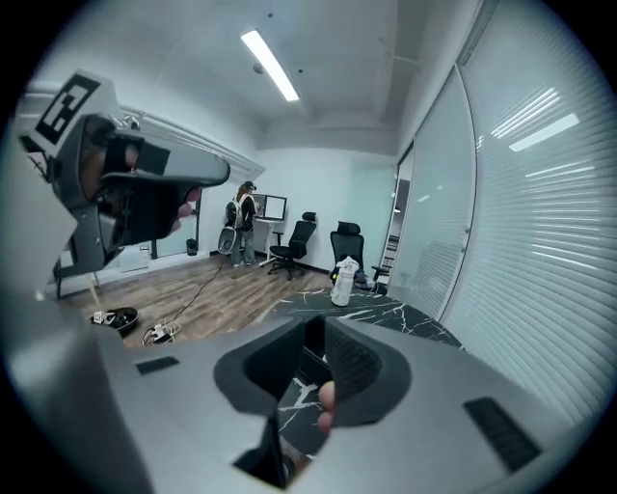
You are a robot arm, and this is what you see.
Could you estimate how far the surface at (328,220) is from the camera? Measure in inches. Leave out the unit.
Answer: 113.6
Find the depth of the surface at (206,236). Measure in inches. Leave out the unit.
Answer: 109.0
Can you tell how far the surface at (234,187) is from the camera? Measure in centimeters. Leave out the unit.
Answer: 318.3
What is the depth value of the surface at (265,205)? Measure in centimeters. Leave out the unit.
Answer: 278.5
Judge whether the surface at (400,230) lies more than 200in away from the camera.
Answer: no
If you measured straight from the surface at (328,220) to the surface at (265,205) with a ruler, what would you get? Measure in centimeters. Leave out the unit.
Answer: 130.2
